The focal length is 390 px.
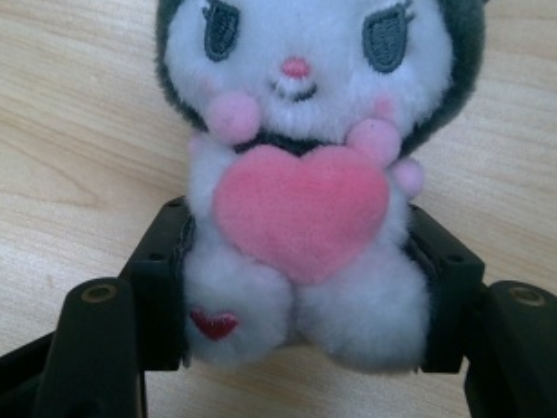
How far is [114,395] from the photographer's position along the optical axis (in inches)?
1.90

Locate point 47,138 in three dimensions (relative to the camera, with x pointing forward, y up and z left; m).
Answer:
(0.123, 0.023, 0.075)

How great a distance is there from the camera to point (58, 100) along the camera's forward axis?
12.4cm

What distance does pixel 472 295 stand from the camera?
0.254 feet

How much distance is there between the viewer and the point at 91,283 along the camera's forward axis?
0.237 feet

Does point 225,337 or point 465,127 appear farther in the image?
point 465,127

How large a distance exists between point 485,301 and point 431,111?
0.126 ft

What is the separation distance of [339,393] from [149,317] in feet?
0.258

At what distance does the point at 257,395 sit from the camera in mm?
125

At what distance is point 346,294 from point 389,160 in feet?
0.091

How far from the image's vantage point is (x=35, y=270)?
12.0 cm

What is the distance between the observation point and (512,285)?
0.076 meters

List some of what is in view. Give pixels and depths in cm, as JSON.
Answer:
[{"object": "small plush toy", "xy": [306, 189], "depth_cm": 7.1}]

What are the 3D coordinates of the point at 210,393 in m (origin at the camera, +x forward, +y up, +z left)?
(0.124, -0.059, 0.022)

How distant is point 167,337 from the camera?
77mm

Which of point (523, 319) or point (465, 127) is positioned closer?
point (523, 319)
